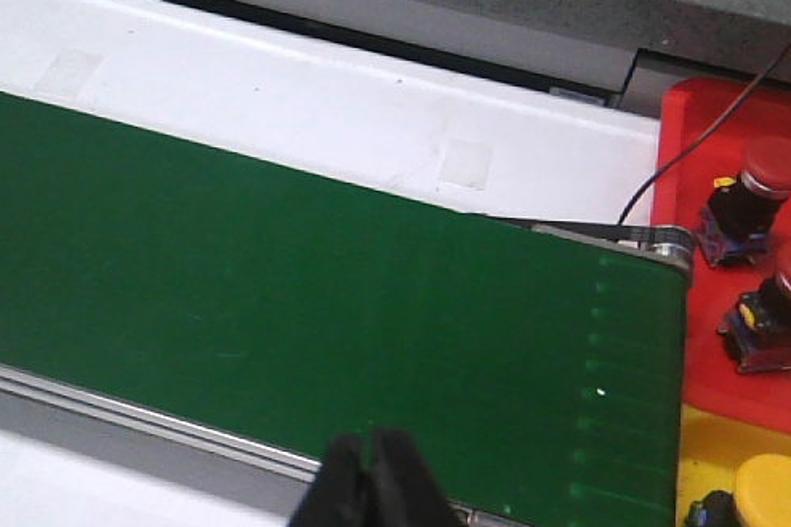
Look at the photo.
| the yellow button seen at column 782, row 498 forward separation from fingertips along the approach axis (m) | 0.16 |
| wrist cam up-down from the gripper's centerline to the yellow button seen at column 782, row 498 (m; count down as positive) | 0.11 |
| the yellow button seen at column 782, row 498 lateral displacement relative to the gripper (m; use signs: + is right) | 0.16 |
